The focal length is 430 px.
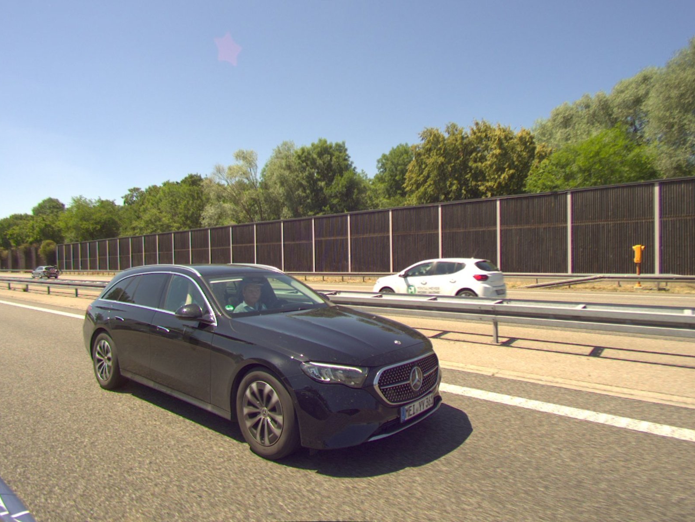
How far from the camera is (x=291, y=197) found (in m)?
55.9

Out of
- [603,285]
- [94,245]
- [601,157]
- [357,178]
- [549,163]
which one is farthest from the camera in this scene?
[94,245]

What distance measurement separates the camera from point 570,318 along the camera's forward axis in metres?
6.68

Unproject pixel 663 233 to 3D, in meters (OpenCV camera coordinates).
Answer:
(15.87, -1.34, 22.58)

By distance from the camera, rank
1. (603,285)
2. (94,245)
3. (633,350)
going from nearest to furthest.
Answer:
(633,350) < (603,285) < (94,245)

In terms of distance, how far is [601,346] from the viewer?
7.11 metres

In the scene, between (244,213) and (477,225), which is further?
(244,213)

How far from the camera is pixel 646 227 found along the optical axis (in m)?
23.0

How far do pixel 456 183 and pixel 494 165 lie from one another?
2.63 metres

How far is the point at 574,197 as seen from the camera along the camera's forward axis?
81.9 ft

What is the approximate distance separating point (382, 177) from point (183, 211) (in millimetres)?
31396

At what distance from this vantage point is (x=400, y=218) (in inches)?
1258

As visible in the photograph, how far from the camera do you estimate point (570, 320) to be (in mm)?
6673

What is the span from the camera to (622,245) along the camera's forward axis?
23.6 meters

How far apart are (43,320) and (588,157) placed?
26.6 m

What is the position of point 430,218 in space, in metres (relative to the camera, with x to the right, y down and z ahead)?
(5.76, -2.86, 30.43)

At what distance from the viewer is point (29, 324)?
35.3 feet

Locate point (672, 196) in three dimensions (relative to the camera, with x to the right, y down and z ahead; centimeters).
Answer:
(1611, -312, 2227)

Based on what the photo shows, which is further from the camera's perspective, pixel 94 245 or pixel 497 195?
pixel 94 245

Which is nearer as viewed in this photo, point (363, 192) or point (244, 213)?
point (363, 192)

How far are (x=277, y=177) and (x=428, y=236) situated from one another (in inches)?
1120

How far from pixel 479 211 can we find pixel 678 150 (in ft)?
51.8

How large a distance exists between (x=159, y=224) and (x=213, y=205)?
1047 centimetres
